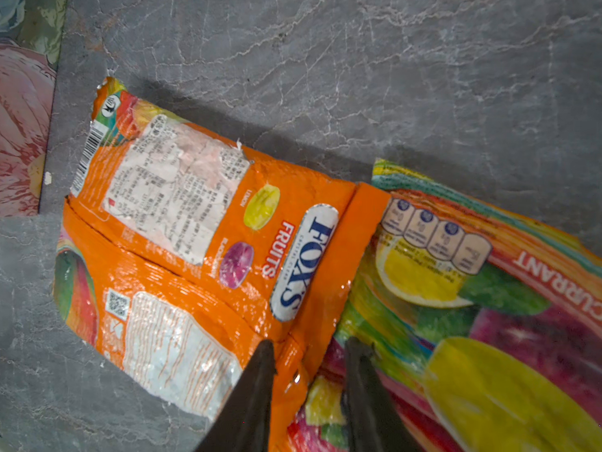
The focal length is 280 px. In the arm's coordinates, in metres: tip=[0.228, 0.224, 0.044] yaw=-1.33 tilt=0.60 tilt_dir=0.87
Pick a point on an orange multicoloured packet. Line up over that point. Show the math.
Orange multicoloured packet: pixel (201, 229)
Spot straight below the gripper: (312, 345)
Offset right in the image ≈ -0.045 m
Offset up in the image ≈ 0.039 m
Image right, in the arm's axes = (cos(yaw), sin(yaw)) = (cos(-1.33), sin(-1.33)) = (0.238, -0.971)
Image up, in the arm's axes = (-sin(yaw), cos(yaw)) = (0.971, 0.238)
Move = offset right × image right + offset up × image up = -0.045 × (0.238, -0.971) + 0.039 × (0.971, 0.238) = (0.027, 0.053) m
Target = tip + move = (0.228, 0.224) + (0.027, 0.053) = (0.255, 0.277) m
Length of the move = √(0.027² + 0.053²) = 0.059 m
Already lined up (within 0.02 m)? 0.059 ≥ 0.02, so no
